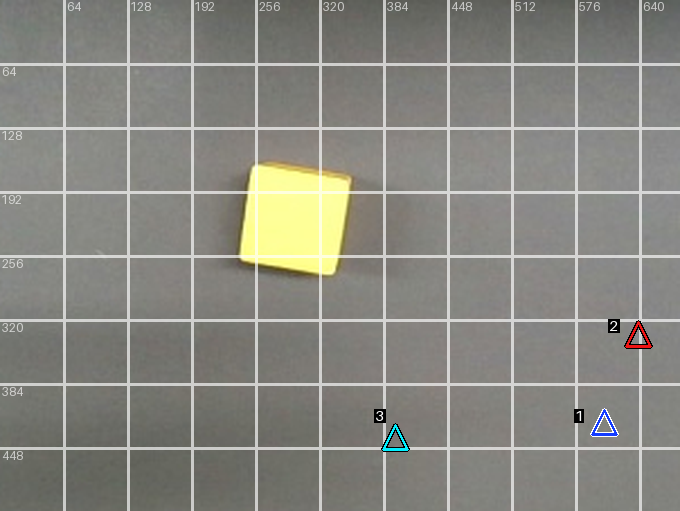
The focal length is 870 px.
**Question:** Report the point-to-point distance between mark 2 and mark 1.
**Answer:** 5.6 centimeters

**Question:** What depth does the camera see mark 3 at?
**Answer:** 51.1 centimeters

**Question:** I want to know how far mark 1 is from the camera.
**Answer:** 50.5 centimeters

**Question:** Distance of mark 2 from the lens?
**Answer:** 49.6 centimeters

